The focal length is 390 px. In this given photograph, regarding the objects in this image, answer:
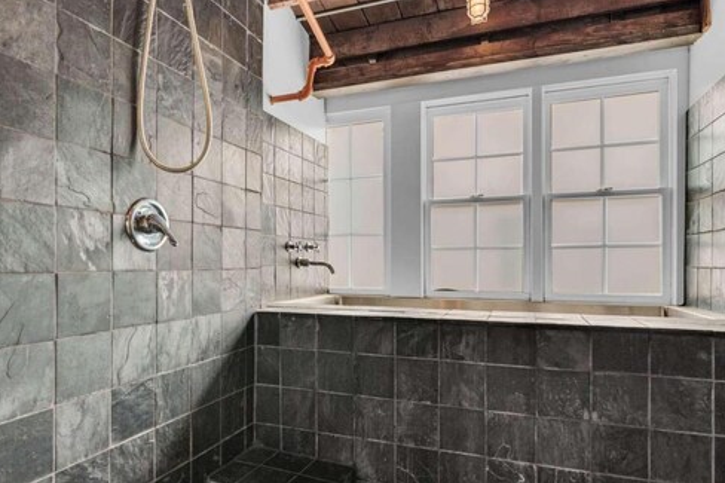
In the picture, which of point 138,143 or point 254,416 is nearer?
point 138,143

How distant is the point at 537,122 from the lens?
2418 millimetres

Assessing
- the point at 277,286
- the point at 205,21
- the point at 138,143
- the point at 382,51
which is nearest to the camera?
the point at 138,143

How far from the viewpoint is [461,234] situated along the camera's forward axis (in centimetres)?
257

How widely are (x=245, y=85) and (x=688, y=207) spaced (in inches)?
93.4

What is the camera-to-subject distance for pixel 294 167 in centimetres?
233

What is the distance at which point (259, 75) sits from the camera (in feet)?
6.60

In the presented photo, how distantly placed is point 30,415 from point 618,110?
2.94 meters

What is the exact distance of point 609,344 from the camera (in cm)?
137

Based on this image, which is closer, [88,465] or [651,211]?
[88,465]

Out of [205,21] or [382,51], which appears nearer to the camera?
[205,21]

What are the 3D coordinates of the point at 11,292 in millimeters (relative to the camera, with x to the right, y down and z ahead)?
(-876, 126, 923)

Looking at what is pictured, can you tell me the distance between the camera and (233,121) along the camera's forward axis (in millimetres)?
1793

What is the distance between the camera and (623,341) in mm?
1363

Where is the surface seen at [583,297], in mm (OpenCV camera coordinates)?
(1280, 333, 2309)

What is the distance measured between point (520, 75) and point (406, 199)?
39.5 inches

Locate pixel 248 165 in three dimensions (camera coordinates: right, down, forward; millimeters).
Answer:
(-559, -368, 1884)

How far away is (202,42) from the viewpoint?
63.7 inches

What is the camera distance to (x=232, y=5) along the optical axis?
5.95ft

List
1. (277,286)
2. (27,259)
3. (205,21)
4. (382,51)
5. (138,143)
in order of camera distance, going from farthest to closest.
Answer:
(382,51), (277,286), (205,21), (138,143), (27,259)

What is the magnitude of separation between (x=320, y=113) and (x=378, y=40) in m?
0.59

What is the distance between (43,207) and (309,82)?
1.48 metres

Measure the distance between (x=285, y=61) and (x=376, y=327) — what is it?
164cm
